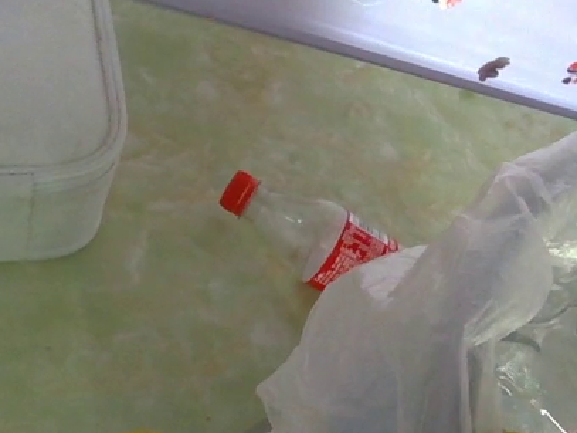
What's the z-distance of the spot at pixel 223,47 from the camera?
Its depth is about 0.522 meters.

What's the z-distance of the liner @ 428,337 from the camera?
Its depth is about 0.092 meters.

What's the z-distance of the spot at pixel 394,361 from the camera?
Its depth is about 0.095 meters.

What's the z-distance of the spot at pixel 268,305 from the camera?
Its depth is about 0.404 meters.

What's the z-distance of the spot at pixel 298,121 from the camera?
Its depth is about 0.516 meters.

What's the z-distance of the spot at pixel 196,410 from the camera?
Its depth is about 0.344 meters.

